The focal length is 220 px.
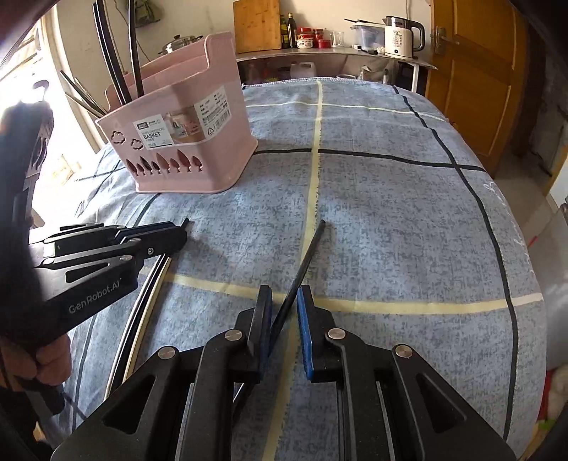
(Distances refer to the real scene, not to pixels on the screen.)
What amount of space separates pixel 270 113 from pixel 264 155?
0.12 meters

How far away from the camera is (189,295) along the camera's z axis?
0.13 meters

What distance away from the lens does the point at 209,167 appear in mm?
178

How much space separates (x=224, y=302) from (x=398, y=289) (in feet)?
0.35

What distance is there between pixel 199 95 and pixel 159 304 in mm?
154

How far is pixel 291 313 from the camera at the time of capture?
0.391 feet

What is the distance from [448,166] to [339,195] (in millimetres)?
142

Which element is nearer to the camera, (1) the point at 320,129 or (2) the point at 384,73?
(1) the point at 320,129

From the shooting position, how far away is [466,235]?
0.415 ft

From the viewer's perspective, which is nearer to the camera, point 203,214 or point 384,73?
point 203,214

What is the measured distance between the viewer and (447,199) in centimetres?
14.9

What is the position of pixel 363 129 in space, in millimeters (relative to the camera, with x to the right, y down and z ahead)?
(98, -132, 229)

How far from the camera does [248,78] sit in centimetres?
112.1

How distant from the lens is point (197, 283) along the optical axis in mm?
139

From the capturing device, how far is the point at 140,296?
0.445 ft

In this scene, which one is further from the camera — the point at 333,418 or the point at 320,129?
the point at 320,129

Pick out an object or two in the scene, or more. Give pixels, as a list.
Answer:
- counter (337, 51)
- wooden door (472, 71)
- kettle (403, 35)

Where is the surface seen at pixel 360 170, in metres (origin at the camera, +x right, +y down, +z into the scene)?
(0.071, -0.062, 0.184)
